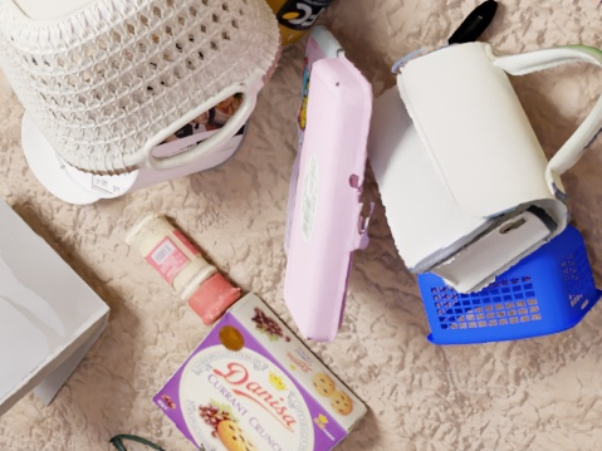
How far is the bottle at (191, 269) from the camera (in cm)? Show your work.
Endpoints: (140, 220), (226, 310)
Physical size: about 10.7 cm
Size in the image = sqrt((226 - 140)^2 + (310 - 220)^2) = 124 px
Focal length: about 1150 px
Depth = focal length * physical size / size in the image = 1150 * 10.7 / 124 = 99.2 cm
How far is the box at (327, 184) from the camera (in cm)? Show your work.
Endpoints: (333, 35), (313, 342)
Physical size: about 22.5 cm
Size in the image = sqrt((333 - 313)^2 + (342 - 35)^2) = 308 px
Depth = focal length * physical size / size in the image = 1150 * 22.5 / 308 = 84.0 cm
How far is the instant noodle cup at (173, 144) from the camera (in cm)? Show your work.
Endpoints: (26, 157), (256, 104)
Physical size: about 18.5 cm
Size in the image = sqrt((256 - 26)^2 + (157 - 104)^2) = 236 px
Depth = focal length * physical size / size in the image = 1150 * 18.5 / 236 = 90.1 cm
